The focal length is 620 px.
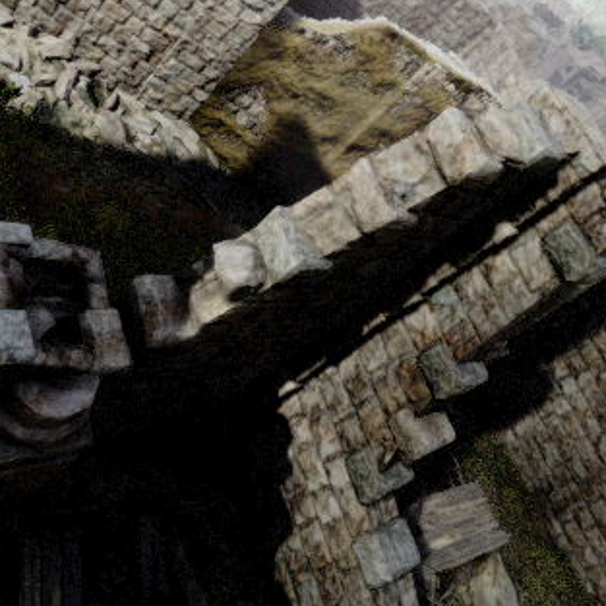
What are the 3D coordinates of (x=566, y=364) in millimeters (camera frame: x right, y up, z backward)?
(7146, -1630, -16373)

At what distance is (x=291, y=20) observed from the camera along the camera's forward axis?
13592mm

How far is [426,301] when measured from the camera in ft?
28.7

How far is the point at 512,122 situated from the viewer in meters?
6.49

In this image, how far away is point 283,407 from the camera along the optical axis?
418 inches

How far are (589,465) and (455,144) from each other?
42.7 feet

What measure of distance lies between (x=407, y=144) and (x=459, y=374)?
3560 millimetres

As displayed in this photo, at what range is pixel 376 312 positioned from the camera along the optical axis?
354 inches

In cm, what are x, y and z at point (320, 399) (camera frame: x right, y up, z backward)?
(34, -144, -1009)

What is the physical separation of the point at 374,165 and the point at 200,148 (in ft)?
34.6

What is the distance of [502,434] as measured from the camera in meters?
17.8

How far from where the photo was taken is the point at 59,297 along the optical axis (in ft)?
21.0

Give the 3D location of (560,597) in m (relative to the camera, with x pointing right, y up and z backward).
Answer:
(6.33, -7.00, -15.59)

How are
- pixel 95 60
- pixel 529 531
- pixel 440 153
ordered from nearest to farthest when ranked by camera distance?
pixel 440 153 < pixel 95 60 < pixel 529 531

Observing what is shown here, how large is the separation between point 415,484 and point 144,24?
39.4 ft

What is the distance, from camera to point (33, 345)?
568 centimetres

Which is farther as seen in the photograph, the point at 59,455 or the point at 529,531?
the point at 529,531

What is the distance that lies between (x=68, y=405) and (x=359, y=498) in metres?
4.93

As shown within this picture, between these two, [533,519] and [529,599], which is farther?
[533,519]

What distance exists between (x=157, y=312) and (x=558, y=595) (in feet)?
44.5

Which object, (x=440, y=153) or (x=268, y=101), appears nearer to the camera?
(x=440, y=153)

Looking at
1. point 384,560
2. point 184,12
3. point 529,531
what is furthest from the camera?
point 529,531

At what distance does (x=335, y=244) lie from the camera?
6665 mm
